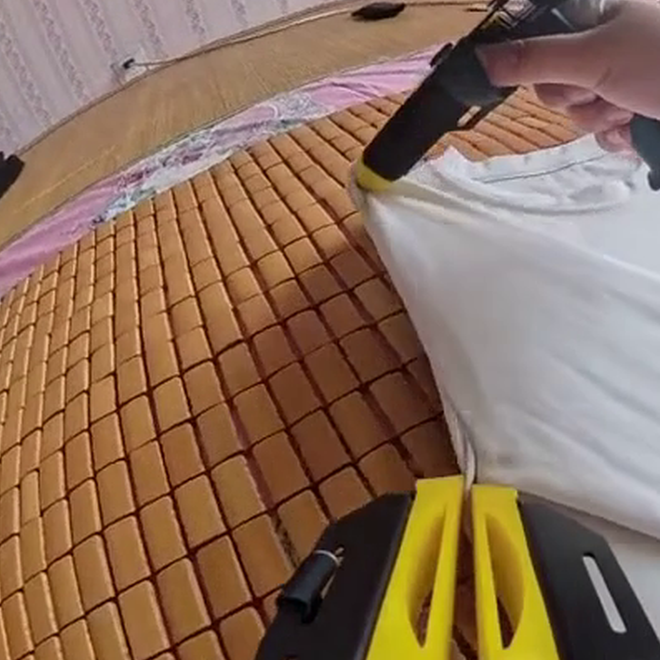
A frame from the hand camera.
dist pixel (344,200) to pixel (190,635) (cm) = 35.0
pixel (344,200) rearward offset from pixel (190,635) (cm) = 22.6
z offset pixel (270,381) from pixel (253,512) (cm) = 6.1
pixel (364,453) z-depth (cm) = 23.8
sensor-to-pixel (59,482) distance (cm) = 29.3
